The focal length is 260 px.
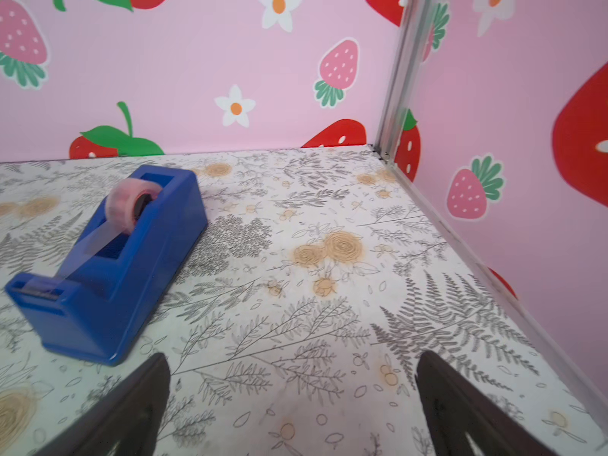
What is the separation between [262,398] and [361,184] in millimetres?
283

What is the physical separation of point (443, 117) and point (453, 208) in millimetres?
124

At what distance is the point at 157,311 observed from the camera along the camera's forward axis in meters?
0.210

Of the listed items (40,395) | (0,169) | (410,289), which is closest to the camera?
(40,395)

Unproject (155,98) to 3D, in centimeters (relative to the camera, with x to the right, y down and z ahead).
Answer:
(-23.4, -19.1, 38.9)

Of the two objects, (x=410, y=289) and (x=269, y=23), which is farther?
(x=269, y=23)

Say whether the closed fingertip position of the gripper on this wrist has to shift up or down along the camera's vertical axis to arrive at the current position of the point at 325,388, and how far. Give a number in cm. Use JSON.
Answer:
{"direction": "down", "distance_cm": 5.6}

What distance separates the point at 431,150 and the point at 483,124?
0.305 feet

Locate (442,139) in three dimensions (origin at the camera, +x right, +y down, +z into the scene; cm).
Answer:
(20.0, -12.1, 37.8)

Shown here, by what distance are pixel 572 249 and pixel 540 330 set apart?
0.073 m

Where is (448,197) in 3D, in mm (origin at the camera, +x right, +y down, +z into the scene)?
(206, -41, 372)

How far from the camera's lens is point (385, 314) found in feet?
0.737

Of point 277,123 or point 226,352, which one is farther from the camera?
point 277,123

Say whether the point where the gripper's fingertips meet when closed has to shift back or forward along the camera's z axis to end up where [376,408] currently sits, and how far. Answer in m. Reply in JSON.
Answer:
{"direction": "forward", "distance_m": 0.080}

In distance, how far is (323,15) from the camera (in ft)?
1.222

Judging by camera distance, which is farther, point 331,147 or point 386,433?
point 331,147

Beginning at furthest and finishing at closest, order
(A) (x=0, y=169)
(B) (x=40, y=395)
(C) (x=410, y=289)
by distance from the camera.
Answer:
(A) (x=0, y=169) > (C) (x=410, y=289) > (B) (x=40, y=395)

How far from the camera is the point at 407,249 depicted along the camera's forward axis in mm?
284

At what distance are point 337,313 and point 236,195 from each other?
0.196 metres

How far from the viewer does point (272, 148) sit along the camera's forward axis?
47.6cm

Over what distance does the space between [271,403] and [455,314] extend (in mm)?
168

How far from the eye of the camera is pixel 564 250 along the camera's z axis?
0.786ft

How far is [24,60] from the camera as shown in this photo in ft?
1.082

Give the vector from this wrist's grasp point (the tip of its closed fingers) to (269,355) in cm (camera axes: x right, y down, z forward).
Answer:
(-2.2, 4.2, 9.9)

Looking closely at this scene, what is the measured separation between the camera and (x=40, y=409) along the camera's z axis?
0.523 feet

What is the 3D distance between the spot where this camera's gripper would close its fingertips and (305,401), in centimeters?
10.0

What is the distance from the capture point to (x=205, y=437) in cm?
15.6
